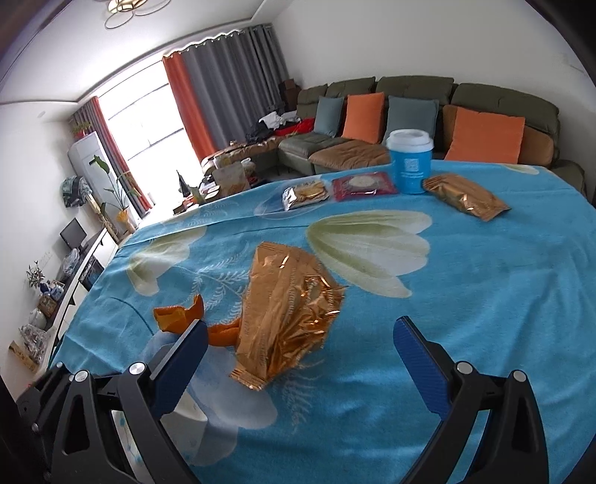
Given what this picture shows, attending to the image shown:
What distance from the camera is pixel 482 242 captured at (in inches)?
6.88

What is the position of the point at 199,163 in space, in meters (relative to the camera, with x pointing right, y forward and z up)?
(-1.672, 3.283, 1.572)

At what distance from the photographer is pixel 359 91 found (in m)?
1.636

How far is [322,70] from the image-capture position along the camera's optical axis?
221.6 cm

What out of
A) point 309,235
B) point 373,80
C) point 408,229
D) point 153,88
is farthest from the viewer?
point 153,88

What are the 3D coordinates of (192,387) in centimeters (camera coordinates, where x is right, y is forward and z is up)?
(-8.4, 14.3, -10.1)

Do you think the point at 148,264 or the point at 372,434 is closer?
the point at 372,434

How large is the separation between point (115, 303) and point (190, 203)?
1.027 metres

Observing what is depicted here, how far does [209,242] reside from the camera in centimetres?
29.5

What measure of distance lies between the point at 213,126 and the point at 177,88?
3.164 feet

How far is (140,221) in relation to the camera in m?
3.086

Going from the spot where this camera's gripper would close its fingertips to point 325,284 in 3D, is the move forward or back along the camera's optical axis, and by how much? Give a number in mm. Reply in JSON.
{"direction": "forward", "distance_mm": 28}

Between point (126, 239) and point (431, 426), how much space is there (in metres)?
3.660

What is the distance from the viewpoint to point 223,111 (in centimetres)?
302.2

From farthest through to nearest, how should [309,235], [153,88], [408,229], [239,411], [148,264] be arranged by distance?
[153,88] → [148,264] → [309,235] → [408,229] → [239,411]

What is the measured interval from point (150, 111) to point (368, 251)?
4272 millimetres

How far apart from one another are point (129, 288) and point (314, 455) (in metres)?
0.318

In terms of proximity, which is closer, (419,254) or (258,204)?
(419,254)

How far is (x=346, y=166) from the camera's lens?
48.78 inches

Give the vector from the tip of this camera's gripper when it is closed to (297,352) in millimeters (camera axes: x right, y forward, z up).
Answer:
(-3, 11, -25)

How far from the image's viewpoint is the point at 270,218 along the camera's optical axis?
296 millimetres

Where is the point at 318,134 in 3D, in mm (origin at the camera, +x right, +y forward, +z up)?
(182, 2029, 1228)

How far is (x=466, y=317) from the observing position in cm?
13.1

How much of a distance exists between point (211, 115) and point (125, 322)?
385.7cm

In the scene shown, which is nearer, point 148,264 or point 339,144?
point 148,264

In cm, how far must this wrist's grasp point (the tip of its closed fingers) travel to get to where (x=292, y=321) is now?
1.7

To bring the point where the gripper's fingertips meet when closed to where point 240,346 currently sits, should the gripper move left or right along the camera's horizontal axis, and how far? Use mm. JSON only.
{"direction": "left", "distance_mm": 41}
